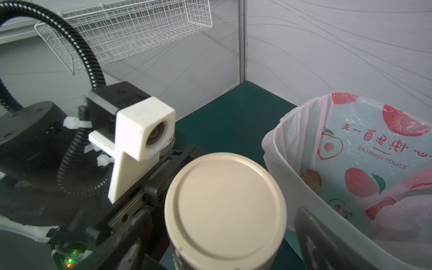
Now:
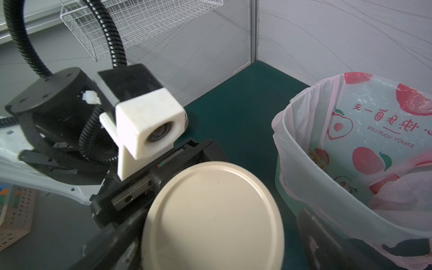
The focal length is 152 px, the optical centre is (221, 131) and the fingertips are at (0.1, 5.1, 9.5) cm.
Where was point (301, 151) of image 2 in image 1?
[292, 171]
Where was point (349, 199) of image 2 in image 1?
[343, 223]
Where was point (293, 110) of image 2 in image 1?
[284, 129]
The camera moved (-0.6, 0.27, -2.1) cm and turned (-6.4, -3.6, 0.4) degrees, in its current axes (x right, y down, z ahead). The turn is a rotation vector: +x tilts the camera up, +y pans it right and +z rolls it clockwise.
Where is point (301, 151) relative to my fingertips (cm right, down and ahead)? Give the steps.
Match in image 1: (292, 171)
Lens distortion: small
With the camera's turn undone = (292, 171) rotated by (6.4, 3.6, -0.4) degrees = (302, 154)
Parallax in y = 154 - 151 = 3 px, too small to triangulate
Depth ~ 20.6 cm
Right of the camera ~ 10.9 cm
Down from the camera ~ 2.5 cm
From the fingertips = (right, down, depth) - fingertips = (10.9, 2.5, 20.6) - (0.1, 5.1, 9.5) = (10.8, -2.6, 11.1) cm
Would closing now pinch that exact spot? no
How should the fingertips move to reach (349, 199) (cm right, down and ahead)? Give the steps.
Match in image 1: (343, 223)
Lens distortion: small
With the camera's turn undone = (343, 223) rotated by (6.4, 3.6, -0.4) degrees = (352, 204)
Parallax in y = 204 - 199 = 5 px, too small to triangulate
Depth ~ 16.9 cm
Right of the camera ~ 14.3 cm
Down from the camera ~ 7.1 cm
From the fingertips = (right, down, depth) - fingertips = (14.3, 7.1, 16.9) - (0.1, 5.1, 9.5) = (14.2, 2.0, 7.4) cm
Would closing now pinch that exact spot? no
